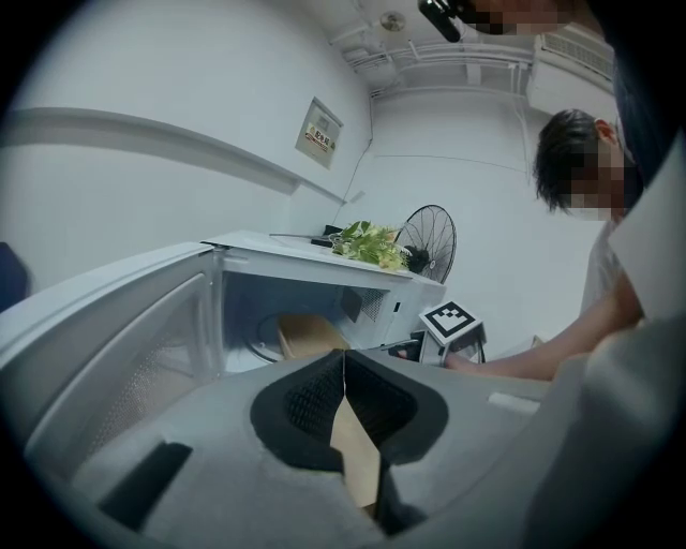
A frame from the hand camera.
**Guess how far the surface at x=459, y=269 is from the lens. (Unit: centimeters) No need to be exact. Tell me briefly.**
The surface at x=459, y=269 lies at roughly 128 cm from the camera.

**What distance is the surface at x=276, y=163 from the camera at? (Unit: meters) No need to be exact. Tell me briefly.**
Along the camera's viewing axis, the surface at x=276, y=163 is 1.02 m out.

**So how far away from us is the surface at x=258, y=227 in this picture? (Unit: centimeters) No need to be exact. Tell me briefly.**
The surface at x=258, y=227 appears at a camera distance of 124 cm.

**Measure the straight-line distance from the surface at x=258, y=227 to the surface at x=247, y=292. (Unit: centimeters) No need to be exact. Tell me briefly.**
The surface at x=247, y=292 lies at a distance from the surface at x=258, y=227 of about 101 cm.

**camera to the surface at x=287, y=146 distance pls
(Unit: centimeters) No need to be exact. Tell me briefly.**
The z-distance from the camera to the surface at x=287, y=146 is 103 cm.

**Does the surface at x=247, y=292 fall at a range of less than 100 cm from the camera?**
Yes.

